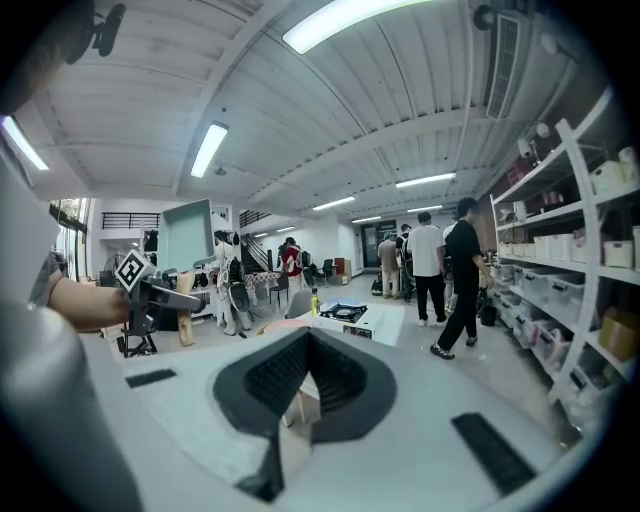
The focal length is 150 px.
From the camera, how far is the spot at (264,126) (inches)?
60.6in.
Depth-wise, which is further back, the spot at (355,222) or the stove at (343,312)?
The spot at (355,222).
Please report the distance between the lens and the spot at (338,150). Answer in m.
2.099m.
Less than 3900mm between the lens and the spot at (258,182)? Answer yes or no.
Yes.
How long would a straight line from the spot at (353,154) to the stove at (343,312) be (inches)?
88.0in.
